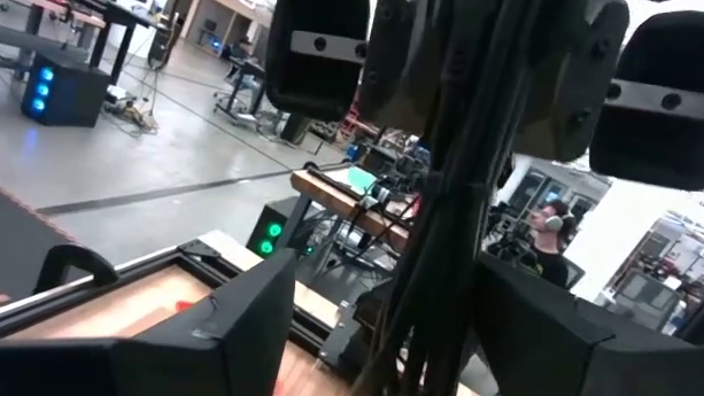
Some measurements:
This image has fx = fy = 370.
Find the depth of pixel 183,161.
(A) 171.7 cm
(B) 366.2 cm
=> B
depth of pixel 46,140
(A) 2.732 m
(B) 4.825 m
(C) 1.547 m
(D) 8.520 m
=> A
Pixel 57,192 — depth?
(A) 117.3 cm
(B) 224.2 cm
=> B
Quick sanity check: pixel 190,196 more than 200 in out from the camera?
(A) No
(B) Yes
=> A
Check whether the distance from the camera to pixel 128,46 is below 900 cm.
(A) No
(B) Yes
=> B
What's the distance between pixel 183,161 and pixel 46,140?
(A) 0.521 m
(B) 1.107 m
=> B
